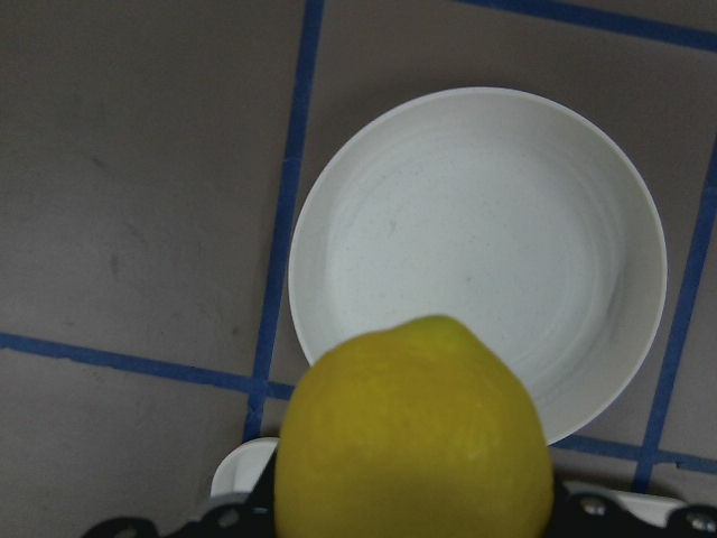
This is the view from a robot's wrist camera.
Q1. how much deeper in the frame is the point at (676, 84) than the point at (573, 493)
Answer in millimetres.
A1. 162 mm

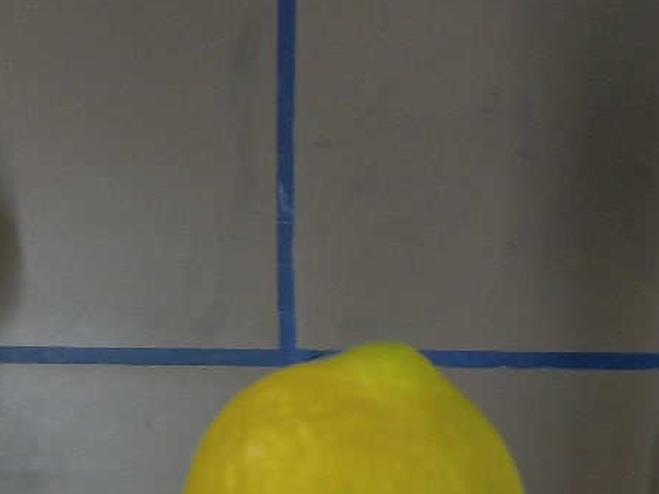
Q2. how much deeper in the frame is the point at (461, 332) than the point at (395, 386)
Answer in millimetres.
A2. 249 mm

